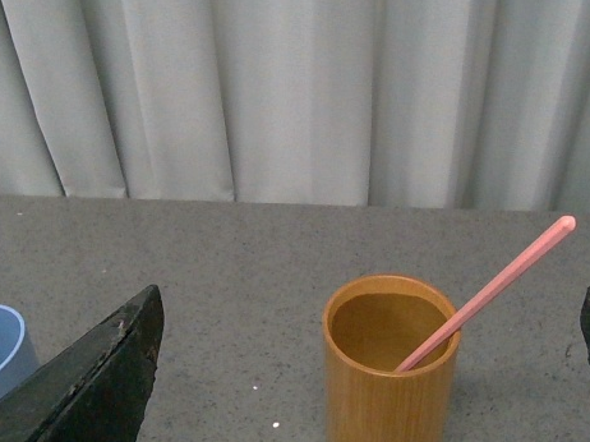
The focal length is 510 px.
1. In a left-to-right mirrored copy of this picture, which half holds the cup: right or left?
left
2. Of the two upright gridlines in a rule-of-thirds overlay, which one, right or left, is more distant from the cup?
left
